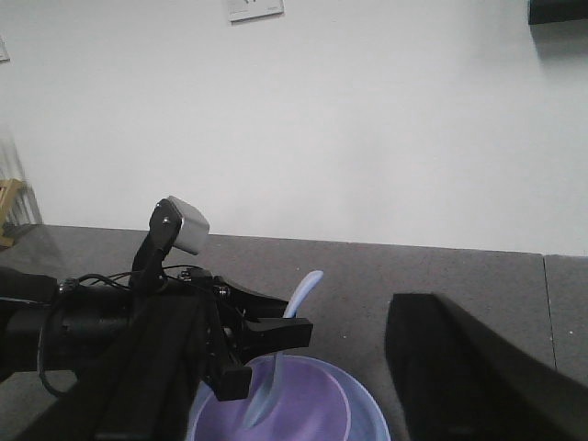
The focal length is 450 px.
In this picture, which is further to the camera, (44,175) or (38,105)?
(44,175)

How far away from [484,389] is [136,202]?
901 mm

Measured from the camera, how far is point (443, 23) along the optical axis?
55.7 cm

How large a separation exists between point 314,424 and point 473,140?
40.5 centimetres

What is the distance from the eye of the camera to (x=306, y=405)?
436 millimetres

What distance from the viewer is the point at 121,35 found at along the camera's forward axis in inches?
29.37

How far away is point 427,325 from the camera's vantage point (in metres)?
0.101

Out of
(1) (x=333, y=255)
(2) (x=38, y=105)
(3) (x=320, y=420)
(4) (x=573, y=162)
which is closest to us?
(3) (x=320, y=420)

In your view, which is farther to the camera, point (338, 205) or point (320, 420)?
point (338, 205)

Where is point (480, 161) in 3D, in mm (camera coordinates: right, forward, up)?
(250, 614, 61)

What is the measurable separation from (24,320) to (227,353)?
133 mm

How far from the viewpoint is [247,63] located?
2.236 feet

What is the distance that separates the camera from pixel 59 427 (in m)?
0.071

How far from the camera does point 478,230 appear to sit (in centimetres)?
65.9

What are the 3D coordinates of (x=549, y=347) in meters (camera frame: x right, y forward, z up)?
(0.272, 0.488, -0.150)

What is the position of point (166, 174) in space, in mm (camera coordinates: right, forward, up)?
(-235, 844, 60)

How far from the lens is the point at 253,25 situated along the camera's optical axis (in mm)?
651

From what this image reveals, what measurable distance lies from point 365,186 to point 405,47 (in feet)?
0.687

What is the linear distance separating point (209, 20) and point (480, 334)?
26.54 inches

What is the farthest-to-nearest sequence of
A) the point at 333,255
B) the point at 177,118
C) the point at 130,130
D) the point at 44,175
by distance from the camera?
the point at 44,175 → the point at 130,130 → the point at 177,118 → the point at 333,255

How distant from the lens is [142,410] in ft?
0.244

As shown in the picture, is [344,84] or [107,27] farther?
[107,27]

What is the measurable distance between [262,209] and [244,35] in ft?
0.939
